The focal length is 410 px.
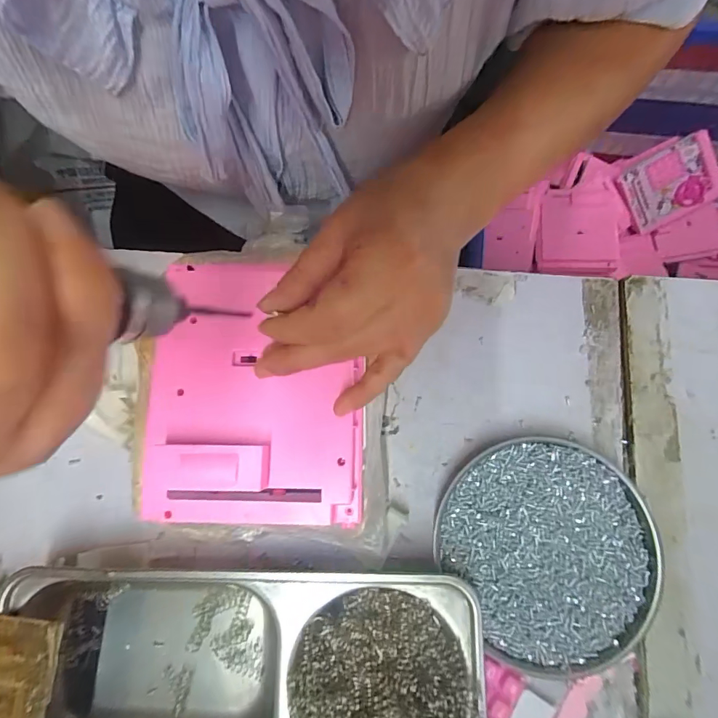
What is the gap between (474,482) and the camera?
0.267 m

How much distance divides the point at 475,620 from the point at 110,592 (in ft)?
0.756

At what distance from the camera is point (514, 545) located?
0.847 ft

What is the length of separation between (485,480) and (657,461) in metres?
0.119

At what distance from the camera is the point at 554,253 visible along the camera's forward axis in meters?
0.718

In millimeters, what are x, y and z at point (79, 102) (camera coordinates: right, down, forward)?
(-144, -132, 210)

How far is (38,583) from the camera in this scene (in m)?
0.244

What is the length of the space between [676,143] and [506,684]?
0.938 meters

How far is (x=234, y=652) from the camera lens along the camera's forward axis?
0.260 m

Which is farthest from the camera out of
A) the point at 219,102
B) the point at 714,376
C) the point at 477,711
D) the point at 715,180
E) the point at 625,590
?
the point at 715,180

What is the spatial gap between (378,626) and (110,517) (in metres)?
0.194

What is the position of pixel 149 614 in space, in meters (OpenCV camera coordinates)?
(-0.138, 0.169, 0.268)

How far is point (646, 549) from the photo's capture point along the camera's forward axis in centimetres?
25.3

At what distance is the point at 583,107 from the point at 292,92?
18.0 cm

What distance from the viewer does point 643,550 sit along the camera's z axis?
0.830ft

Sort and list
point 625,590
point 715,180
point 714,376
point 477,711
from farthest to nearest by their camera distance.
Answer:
1. point 715,180
2. point 714,376
3. point 625,590
4. point 477,711

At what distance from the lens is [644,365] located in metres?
0.287

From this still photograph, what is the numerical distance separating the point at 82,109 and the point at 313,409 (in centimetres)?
20.0

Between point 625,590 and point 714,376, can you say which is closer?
point 625,590

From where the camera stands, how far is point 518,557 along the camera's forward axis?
0.256m

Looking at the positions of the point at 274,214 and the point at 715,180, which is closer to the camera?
the point at 274,214

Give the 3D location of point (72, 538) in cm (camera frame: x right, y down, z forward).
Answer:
(-19.6, 12.3, 27.8)

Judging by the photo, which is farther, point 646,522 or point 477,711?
point 646,522
